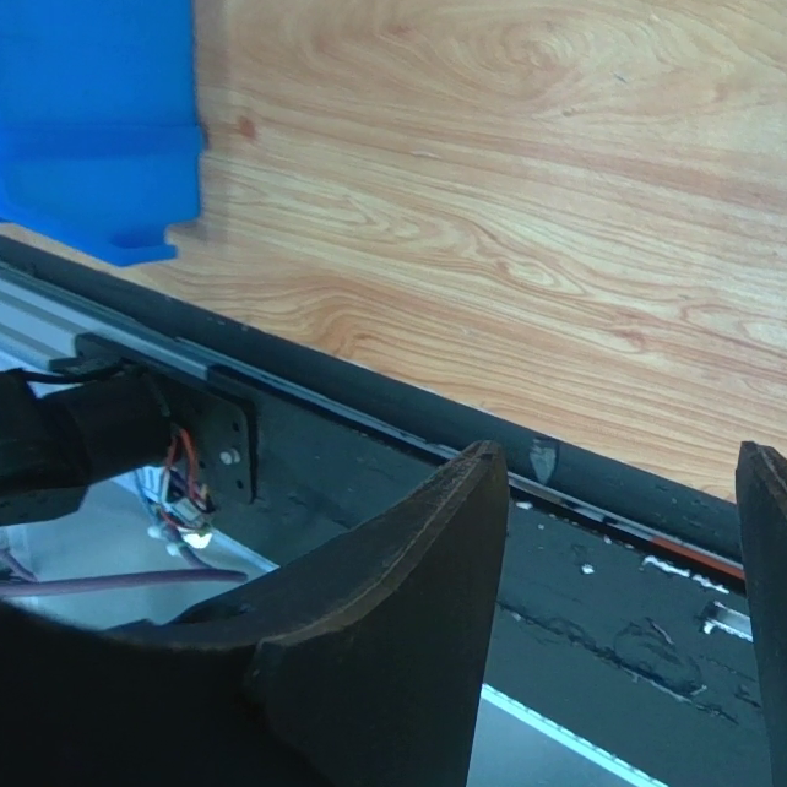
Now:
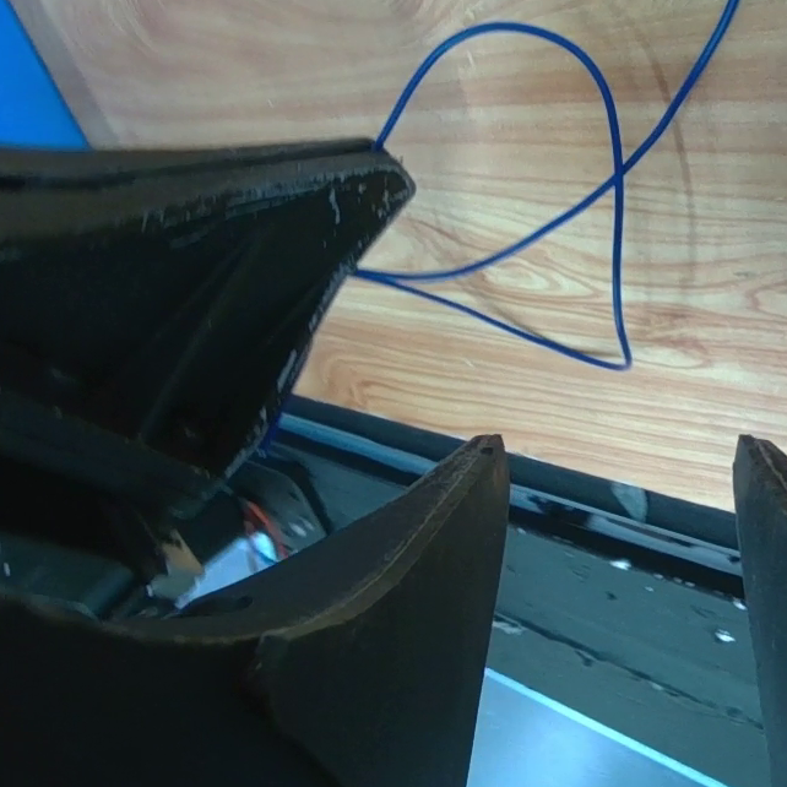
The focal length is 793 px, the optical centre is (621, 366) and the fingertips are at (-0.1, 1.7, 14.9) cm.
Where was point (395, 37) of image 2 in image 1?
[512, 107]
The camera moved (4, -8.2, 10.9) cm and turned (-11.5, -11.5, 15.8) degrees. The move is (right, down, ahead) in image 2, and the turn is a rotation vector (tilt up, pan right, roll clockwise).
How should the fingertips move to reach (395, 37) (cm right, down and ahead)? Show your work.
In image 1: (512, 107)
Lens distortion: small
Corrected for the turn = (512, 107) rotated by (11.5, 11.5, -15.8) degrees = (574, -55)
Parallax in x = 574 - 395 = 179 px
Pixels from centre = 574 - 621 = -47 px
Depth = (focal length × move right - pixels from centre × move ahead) / parallax = (793 × 4 - (-47) × 10.9) / 179 = (3172 - (-512.3)) / 179 = 3684.3 / 179 = 20.6 cm
Right of the camera = (x - centre x) × depth / focal length = (395 - 621) × 20.6 / 793 = -5.9 cm
Down from the camera = (y - centre y) × depth / focal length = (37 - 366) × 20.6 / 793 = -8.5 cm
From the fingertips = (right, down, depth) - fingertips = (-5.9, -8.5, 20.6) - (-0.1, 1.7, 14.9) = (-5.8, -10.2, 5.7) cm
Between the fingers? no
